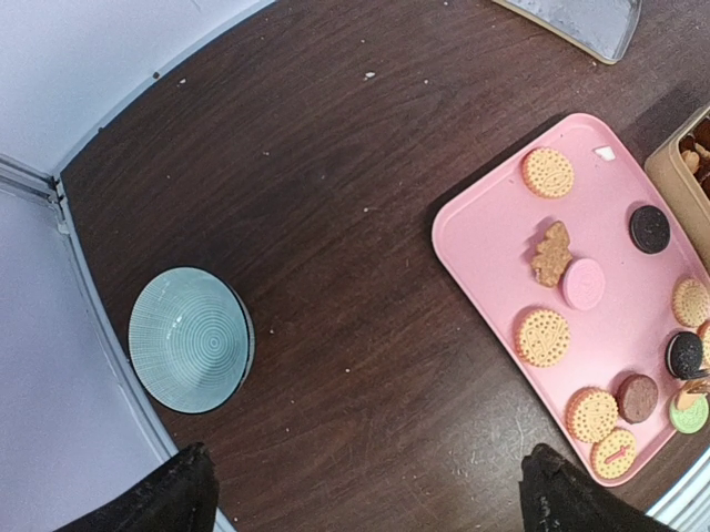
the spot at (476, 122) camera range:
31.5 centimeters
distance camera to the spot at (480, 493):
27.6 centimeters
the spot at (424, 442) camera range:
28.6 centimeters
